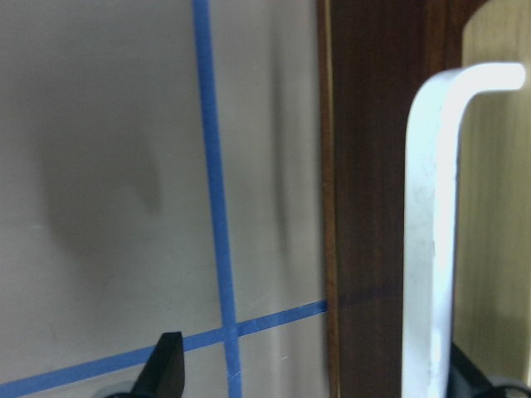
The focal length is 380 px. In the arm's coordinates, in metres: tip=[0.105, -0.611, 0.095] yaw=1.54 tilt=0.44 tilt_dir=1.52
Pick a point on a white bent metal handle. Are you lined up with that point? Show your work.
White bent metal handle: at (441, 99)
Where the gripper would land: (222, 273)
Error right in the picture: about 0.029 m
Error up in the picture: about 0.093 m
Picture right, in the arm's axes = (cos(yaw), sin(yaw)) = (cos(1.54), sin(1.54)) = (0.031, 1.000)
Picture up, in the arm's axes = (-sin(yaw), cos(yaw)) = (-1.000, 0.031)
Move = error right * picture right + error up * picture up = 0.029 * (0.031, 1.000) + 0.093 * (-1.000, 0.031) = (-0.092, 0.032) m
Target = tip + move = (0.105, -0.611) + (-0.092, 0.032) = (0.013, -0.579) m
Distance to move = sqrt((-0.092)^2 + 0.032^2) = 0.097 m
Lined up (within 0.02 m)? 0.097 >= 0.02, so no
